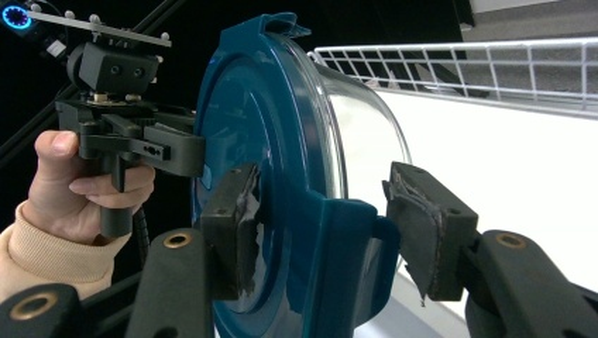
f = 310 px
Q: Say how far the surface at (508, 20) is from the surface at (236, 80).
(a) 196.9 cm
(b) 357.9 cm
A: a
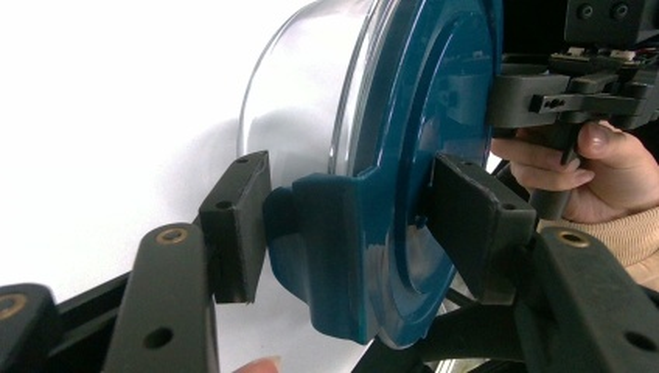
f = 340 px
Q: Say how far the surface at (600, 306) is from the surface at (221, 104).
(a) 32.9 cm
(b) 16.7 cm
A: b
